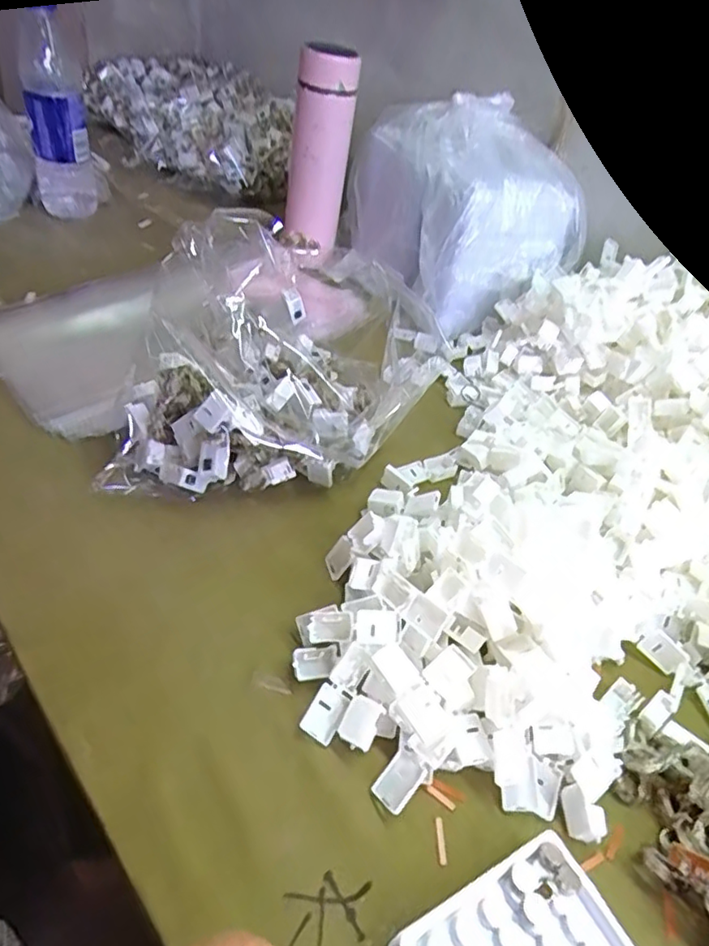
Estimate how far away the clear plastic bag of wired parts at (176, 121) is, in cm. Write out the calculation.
Endpoints: (83, 86), (290, 149)
Physical size ≈ 32.4 cm
Size in pixels = √((290 − 83)² + (149 − 86)²) = 216 px
Focal length ≈ 610 px
Depth = focal length × physical size / size in pixels = 610 × 32.4 / 216 = 91.5 cm
